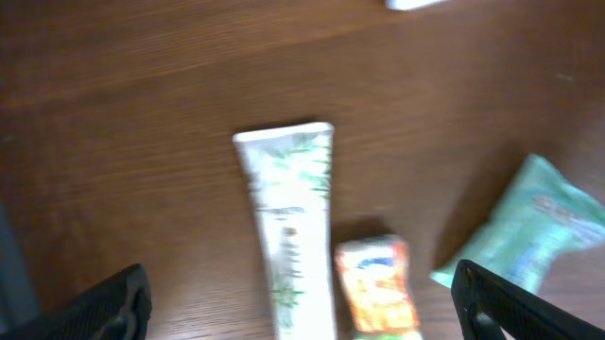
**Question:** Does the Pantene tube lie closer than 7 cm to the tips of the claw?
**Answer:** No

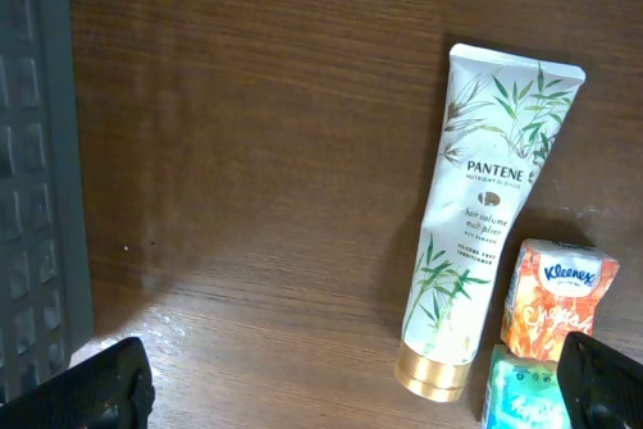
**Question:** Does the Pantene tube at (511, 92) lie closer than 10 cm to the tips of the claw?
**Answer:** No

